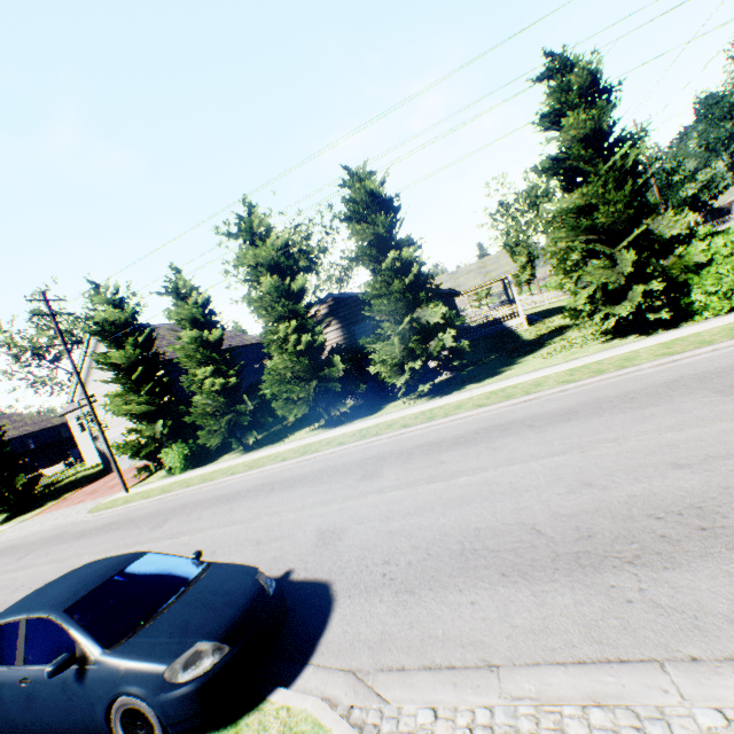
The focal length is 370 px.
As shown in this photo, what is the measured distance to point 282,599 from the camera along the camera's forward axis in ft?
16.4

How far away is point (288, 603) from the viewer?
5699 mm

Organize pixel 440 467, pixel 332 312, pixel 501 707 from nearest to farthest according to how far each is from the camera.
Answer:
pixel 501 707
pixel 440 467
pixel 332 312

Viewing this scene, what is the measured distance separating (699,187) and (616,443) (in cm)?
6634

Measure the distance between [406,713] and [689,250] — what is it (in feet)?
50.7

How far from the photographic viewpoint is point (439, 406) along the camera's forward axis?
46.1ft

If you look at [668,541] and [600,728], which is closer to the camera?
[600,728]

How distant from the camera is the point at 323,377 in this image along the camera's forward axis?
18.0m

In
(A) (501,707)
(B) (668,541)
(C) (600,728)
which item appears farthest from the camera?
(B) (668,541)

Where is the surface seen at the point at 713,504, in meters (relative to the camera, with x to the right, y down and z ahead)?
(4.26, 1.68, 4.51)

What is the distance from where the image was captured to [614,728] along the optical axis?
2721 mm

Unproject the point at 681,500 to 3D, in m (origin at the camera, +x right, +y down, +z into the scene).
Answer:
(4.08, 1.73, 4.76)

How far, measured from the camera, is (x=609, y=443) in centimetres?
689

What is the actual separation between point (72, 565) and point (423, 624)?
12.7 metres

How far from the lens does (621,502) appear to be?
16.9 ft

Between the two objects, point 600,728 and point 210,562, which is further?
point 210,562

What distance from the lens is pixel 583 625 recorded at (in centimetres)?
360

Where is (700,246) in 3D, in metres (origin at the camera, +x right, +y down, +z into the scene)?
(11.05, -4.01, 12.17)

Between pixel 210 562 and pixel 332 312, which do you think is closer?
pixel 210 562

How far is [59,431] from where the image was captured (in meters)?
60.7

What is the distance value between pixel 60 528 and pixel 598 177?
2794 cm

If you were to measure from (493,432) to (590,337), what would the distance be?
10.4 metres

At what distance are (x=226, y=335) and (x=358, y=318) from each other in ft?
71.9
